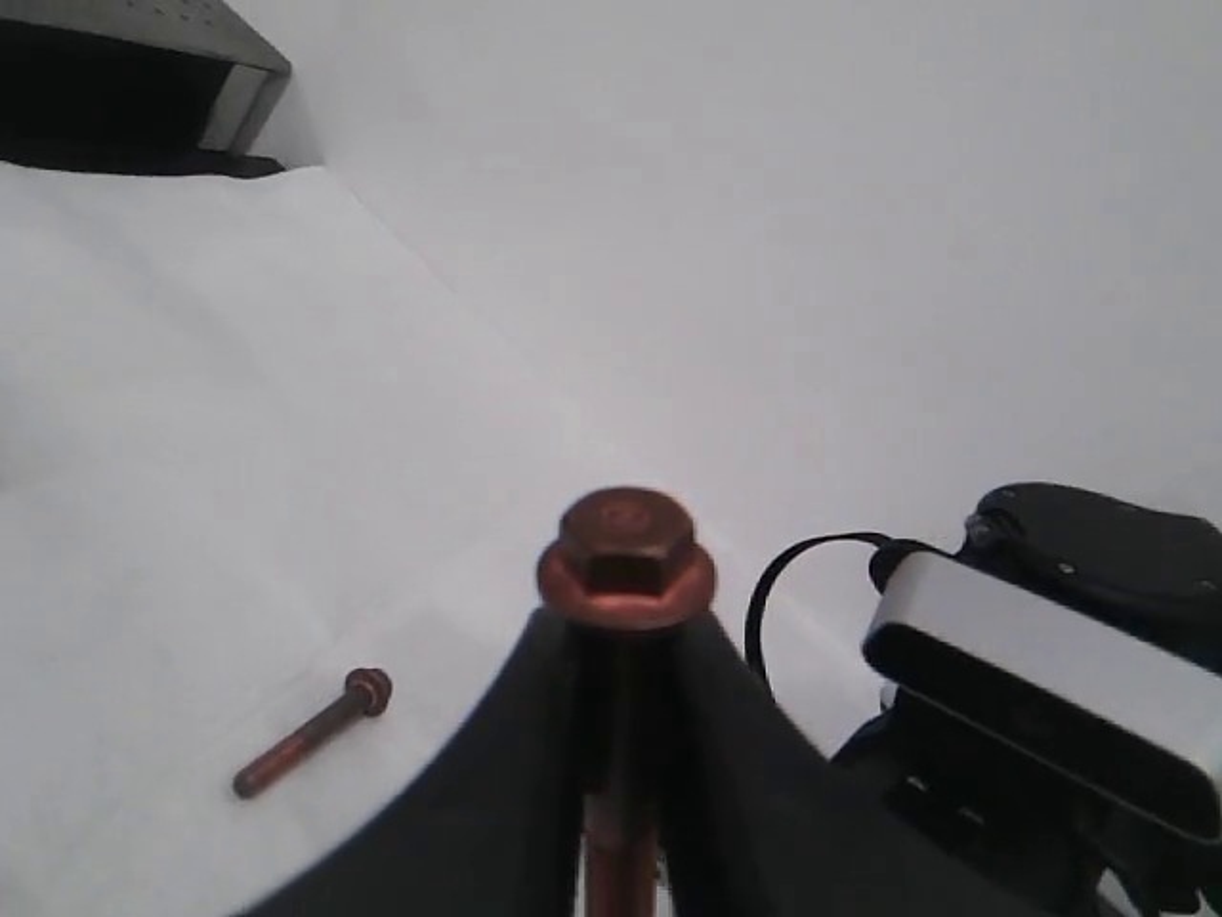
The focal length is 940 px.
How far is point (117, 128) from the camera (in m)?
0.627
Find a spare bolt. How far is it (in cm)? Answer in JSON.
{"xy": [310, 734], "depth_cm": 34.3}
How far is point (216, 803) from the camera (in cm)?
30.8
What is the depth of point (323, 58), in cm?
72.5
